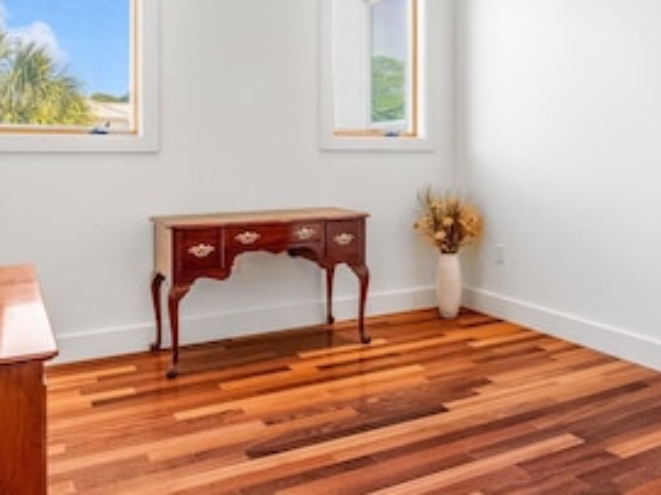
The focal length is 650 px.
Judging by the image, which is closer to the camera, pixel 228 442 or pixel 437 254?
pixel 228 442

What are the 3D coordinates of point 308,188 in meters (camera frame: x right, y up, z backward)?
(-0.12, 0.38, -3.98)

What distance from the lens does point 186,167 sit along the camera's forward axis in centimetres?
365

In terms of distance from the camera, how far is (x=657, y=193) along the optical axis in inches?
121

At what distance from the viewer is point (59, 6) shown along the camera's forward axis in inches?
132

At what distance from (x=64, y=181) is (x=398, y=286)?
214 cm

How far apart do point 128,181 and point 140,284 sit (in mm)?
553

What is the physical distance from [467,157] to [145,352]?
2356 millimetres

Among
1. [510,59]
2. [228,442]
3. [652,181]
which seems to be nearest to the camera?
[228,442]

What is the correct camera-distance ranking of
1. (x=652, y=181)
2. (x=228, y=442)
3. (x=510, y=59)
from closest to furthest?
1. (x=228, y=442)
2. (x=652, y=181)
3. (x=510, y=59)

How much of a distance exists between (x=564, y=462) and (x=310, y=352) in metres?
1.57

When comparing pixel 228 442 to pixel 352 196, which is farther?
pixel 352 196

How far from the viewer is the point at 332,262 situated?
3.63 meters

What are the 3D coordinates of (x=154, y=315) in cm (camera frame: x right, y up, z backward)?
(-94, -34, -368)

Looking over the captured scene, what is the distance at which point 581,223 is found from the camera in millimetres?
3539

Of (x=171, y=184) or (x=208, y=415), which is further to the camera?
(x=171, y=184)

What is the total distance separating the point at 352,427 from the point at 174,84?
2.06 m

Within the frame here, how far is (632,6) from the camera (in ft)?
10.1

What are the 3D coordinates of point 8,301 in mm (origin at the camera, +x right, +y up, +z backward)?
(-703, -104, -1513)

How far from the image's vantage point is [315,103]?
3.92 meters

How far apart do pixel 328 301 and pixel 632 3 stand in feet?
7.78

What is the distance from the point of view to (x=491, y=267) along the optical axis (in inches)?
167

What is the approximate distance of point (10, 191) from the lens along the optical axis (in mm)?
3298
